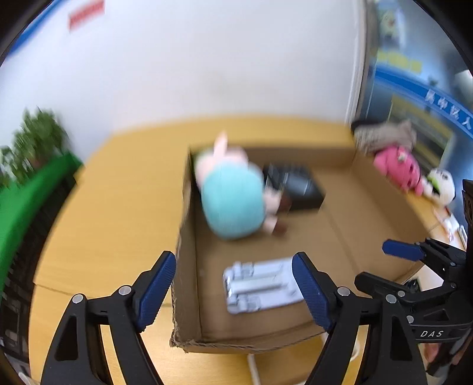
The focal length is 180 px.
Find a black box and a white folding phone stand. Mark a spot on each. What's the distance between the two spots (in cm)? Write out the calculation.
Black box: pixel (299, 189), depth ~ 31.2 cm
White folding phone stand: pixel (262, 284), depth ~ 20.8 cm
Difference in the image plane ~ 15.0 cm
Depth difference = 31.2 - 20.8 = 10.4 cm
Total distance = sqrt(difference in the image plane**2 + depth difference**2) = sqrt(15.0**2 + 10.4**2) = 18.3 cm
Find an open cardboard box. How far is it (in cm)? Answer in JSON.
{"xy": [349, 225], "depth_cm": 30.7}
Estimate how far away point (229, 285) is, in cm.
20.9
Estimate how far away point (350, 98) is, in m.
0.77
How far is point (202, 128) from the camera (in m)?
0.68
